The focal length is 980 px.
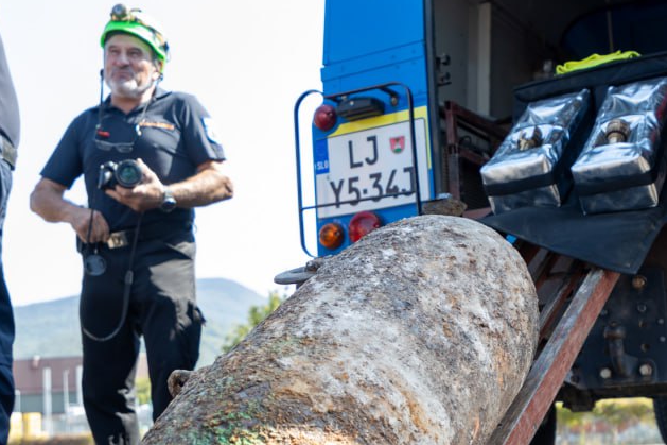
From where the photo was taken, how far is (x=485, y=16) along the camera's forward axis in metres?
5.12

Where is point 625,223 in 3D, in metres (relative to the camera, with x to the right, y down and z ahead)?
(0.91, 0.00, 3.03)

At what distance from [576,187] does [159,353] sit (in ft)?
6.39

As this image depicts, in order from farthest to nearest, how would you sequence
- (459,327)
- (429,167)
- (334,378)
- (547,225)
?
1. (429,167)
2. (547,225)
3. (459,327)
4. (334,378)

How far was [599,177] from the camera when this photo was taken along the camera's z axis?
3.04 meters

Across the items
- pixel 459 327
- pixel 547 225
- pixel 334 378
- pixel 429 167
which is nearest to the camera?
pixel 334 378

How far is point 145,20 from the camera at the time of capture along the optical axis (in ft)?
15.0

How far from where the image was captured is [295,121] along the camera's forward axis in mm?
4201

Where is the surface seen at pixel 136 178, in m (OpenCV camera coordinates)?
(-0.80, -0.17, 3.98)

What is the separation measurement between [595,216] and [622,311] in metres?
0.50

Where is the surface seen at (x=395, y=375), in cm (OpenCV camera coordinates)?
(11, 27, 171)

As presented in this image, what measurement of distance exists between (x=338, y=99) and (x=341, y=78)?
0.11 metres

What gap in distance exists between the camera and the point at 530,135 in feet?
11.0

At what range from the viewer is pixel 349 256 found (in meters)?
2.10

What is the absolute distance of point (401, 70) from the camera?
13.1ft

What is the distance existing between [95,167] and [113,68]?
46 centimetres

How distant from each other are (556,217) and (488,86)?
199 centimetres

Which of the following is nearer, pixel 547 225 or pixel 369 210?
pixel 547 225

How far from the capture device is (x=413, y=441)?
5.46ft

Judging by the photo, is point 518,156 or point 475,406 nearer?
point 475,406

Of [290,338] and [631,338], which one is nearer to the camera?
[290,338]

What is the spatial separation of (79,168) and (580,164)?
8.43ft

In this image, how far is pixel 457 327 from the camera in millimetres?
1941
